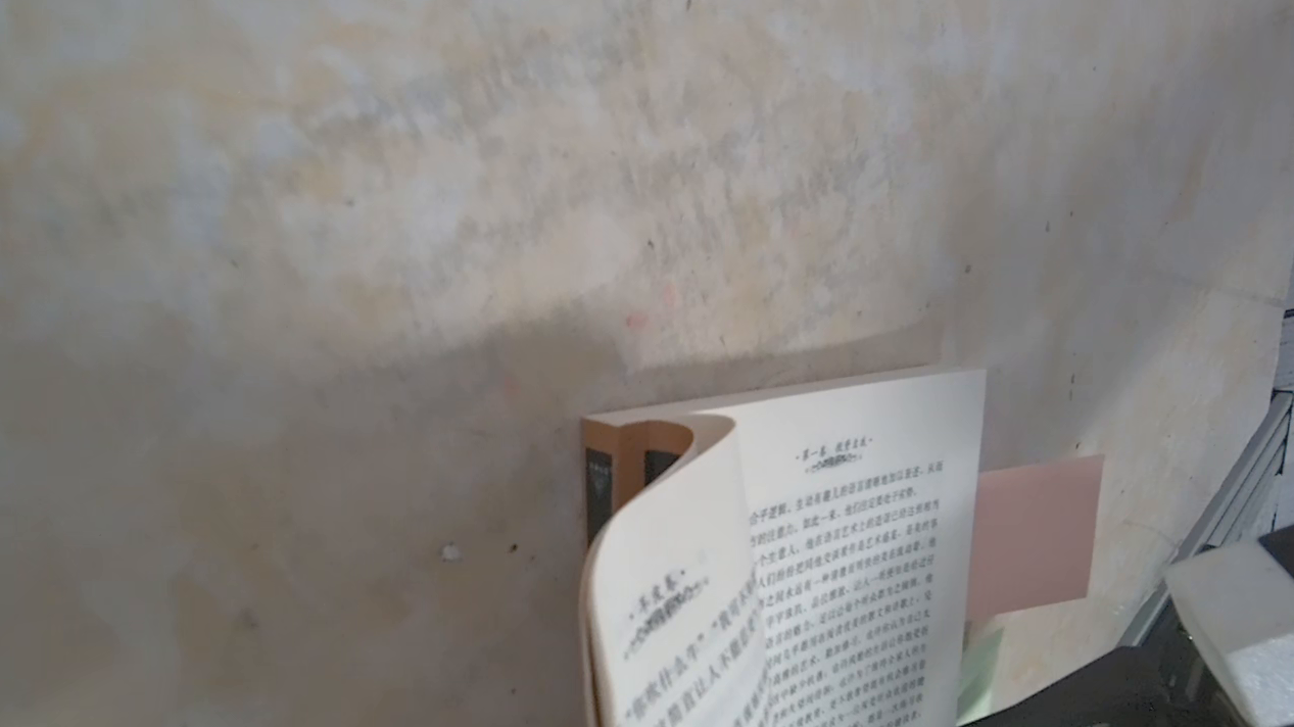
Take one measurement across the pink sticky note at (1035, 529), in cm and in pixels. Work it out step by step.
Actual size: about 4.9 cm
Opposite edges: (1029, 608), (1041, 464)
Apparent size = sqrt((1041 - 1029)^2 + (608 - 464)^2) = 144 px
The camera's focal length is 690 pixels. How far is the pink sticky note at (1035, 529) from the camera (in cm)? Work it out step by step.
Depth = focal length * actual size / apparent size = 690 * 4.9 / 144 = 23.5 cm
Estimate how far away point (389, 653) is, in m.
0.129
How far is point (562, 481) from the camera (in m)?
0.145
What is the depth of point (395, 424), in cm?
12.0
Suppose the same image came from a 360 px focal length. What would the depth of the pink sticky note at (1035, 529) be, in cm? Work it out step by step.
Depth = focal length * actual size / apparent size = 360 * 4.9 / 144 = 12.3 cm
